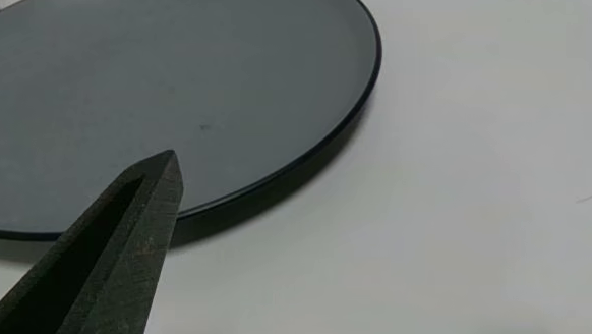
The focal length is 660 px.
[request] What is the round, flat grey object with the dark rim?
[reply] A plate
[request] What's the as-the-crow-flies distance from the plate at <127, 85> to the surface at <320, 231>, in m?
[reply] about 0.145 m
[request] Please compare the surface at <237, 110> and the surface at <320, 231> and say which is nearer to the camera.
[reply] the surface at <320, 231>
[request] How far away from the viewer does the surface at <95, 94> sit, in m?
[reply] about 0.352 m
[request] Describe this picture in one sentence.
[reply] A dark gripper finger reaches in from the lower left in front of a round grey plate with a black rim, which sits on a plain white surface.
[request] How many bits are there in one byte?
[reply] Eight
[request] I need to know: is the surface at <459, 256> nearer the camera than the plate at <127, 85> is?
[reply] yes
